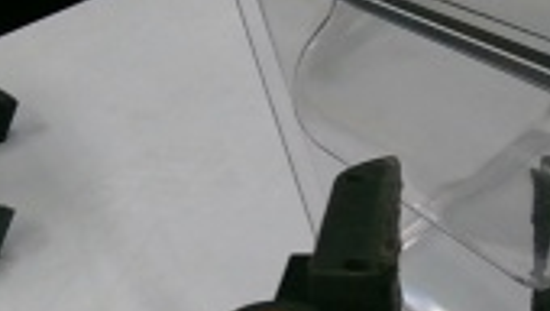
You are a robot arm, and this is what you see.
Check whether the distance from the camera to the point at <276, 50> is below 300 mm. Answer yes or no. yes
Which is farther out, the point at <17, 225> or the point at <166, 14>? the point at <166, 14>
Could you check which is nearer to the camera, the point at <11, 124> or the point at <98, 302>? the point at <98, 302>
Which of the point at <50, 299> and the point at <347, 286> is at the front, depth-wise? the point at <347, 286>
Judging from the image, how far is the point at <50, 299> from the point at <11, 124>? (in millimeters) about 131 mm
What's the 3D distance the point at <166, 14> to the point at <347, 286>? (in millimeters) about 364 mm
